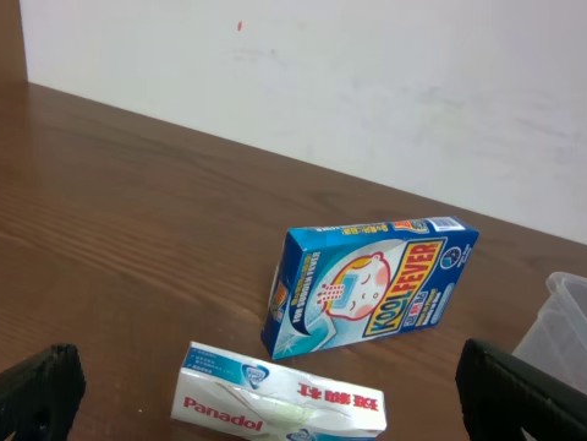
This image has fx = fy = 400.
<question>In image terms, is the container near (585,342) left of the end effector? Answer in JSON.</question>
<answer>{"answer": false}</answer>
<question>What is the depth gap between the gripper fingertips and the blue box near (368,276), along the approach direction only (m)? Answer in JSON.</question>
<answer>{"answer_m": 0.17}</answer>
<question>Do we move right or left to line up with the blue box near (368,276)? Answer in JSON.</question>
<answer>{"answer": "right"}</answer>
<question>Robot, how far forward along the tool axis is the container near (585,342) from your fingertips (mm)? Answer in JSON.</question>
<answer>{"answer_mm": 114}</answer>
